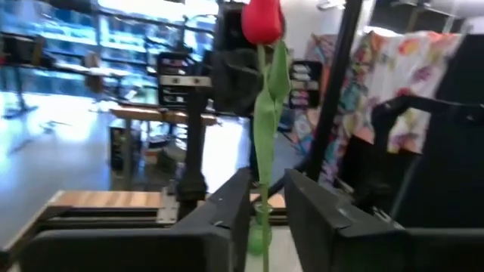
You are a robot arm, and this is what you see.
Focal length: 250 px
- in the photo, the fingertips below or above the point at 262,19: below
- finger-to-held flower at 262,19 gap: 135 millimeters
